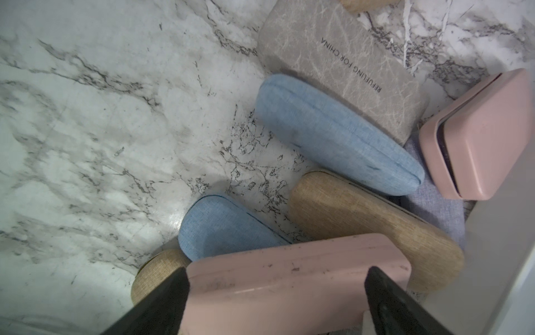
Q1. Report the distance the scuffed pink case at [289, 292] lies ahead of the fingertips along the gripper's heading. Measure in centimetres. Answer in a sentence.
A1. The remaining forward travel before the fingers are even with the scuffed pink case at [289, 292] is 0.7 cm.

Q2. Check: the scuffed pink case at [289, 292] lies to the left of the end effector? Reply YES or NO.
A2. NO.

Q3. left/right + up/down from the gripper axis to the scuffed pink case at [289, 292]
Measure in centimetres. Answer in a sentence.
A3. The in-plane displacement from the gripper axis to the scuffed pink case at [289, 292] amounts to 1.0 cm right and 2.4 cm down.

